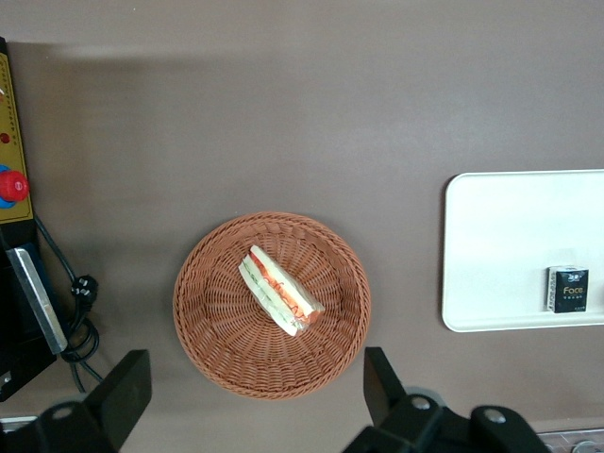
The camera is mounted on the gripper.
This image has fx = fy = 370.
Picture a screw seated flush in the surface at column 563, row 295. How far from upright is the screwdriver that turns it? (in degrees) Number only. 7
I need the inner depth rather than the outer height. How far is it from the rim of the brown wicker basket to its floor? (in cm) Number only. 4.8
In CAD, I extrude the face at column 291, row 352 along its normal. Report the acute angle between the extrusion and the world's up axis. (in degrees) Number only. 6
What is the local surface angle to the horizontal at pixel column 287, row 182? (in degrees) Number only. 0
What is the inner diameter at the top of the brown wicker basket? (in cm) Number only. 27.5
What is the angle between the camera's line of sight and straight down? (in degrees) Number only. 8
